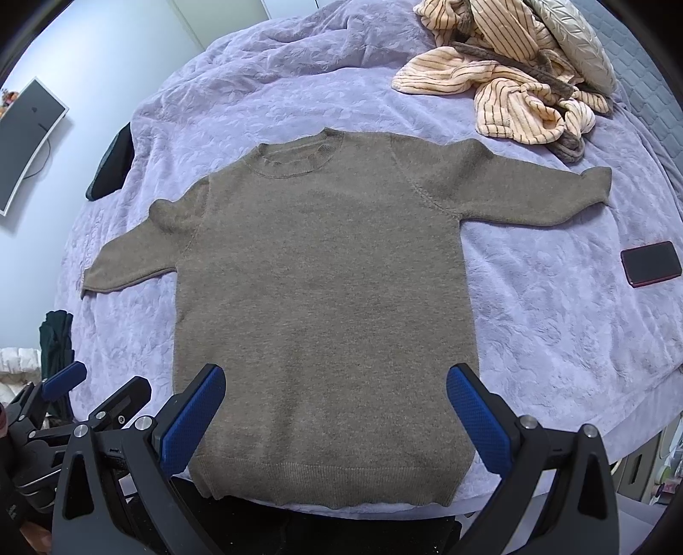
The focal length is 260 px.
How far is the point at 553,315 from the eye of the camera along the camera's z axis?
0.862 feet

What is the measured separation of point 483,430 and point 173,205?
56.1cm

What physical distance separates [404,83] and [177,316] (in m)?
0.656

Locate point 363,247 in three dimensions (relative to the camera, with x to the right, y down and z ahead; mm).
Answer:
(37, -57, 339)

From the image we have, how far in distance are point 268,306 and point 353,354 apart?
127 millimetres

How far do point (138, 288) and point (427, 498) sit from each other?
576 mm

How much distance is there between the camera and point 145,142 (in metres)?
0.485

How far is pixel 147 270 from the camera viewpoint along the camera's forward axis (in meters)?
0.407

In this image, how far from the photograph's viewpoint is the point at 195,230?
40.9cm

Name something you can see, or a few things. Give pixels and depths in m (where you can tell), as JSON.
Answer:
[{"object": "crumpled peach striped garment", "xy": [512, 86]}, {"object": "dark phone", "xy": [651, 263]}, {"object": "lavender bedspread", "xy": [546, 324], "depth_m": 0.263}, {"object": "brown knit sweater", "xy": [324, 299], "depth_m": 0.327}]

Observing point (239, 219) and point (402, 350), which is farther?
point (239, 219)

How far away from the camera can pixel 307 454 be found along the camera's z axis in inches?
10.30

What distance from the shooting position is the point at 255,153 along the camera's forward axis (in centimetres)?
42.8

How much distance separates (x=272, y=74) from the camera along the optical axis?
0.522m

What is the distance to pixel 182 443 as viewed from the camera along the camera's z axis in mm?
69

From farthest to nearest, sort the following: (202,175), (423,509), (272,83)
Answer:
(272,83) > (202,175) > (423,509)

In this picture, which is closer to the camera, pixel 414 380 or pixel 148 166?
pixel 414 380

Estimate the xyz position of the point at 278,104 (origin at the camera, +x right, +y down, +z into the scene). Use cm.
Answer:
(-12.8, -42.2, 47.9)
